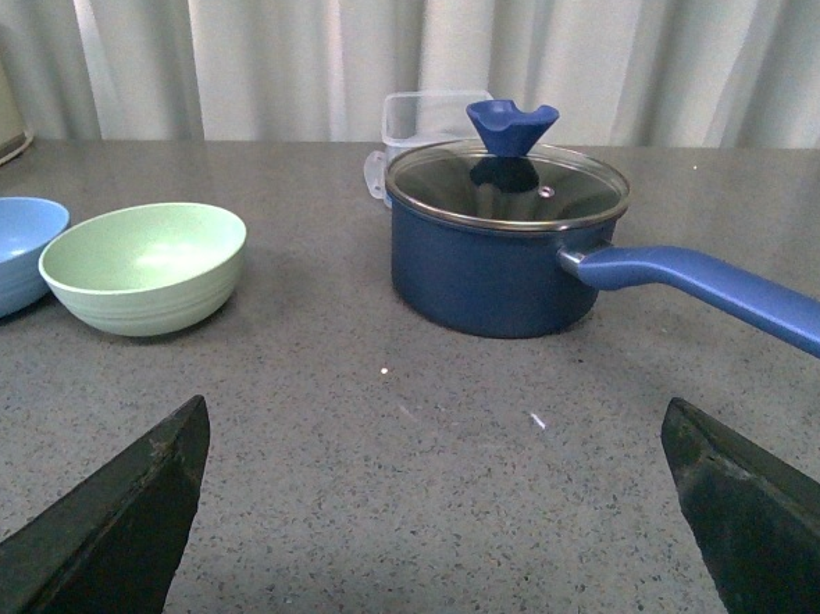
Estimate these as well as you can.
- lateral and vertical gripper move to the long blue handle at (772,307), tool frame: Right 6.5 inches and down 2.3 inches
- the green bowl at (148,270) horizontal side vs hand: Left
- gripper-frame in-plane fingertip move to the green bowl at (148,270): Left 7.5 inches and down 5.4 inches
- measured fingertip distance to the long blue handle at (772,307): 8.6 inches
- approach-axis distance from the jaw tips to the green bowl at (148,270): 12.1 inches
